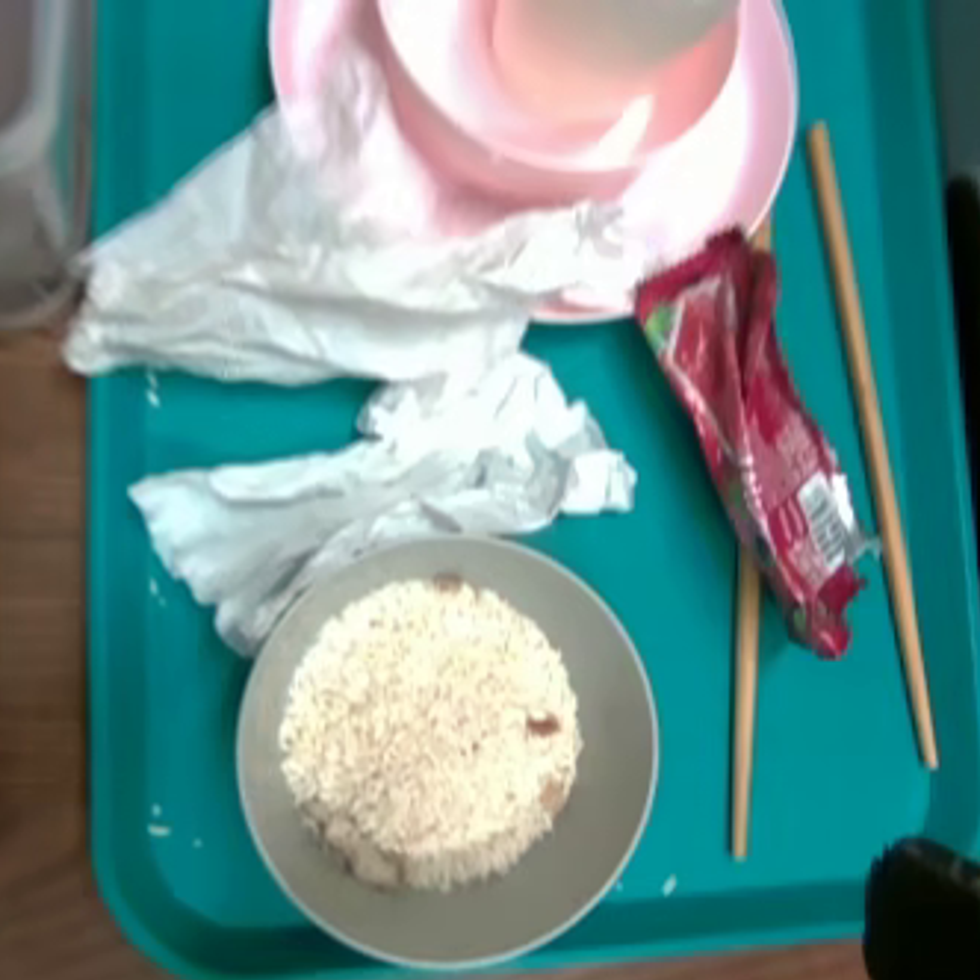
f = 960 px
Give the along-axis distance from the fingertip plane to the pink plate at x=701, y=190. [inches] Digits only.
11.1
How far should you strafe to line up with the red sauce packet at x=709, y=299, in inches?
3.7 right
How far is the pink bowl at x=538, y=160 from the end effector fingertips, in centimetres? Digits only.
24.9
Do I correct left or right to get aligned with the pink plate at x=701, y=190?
right
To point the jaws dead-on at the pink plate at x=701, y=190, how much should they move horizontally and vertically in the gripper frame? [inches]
3.9 right; 1.3 up
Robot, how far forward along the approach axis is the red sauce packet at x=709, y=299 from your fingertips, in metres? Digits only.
0.238
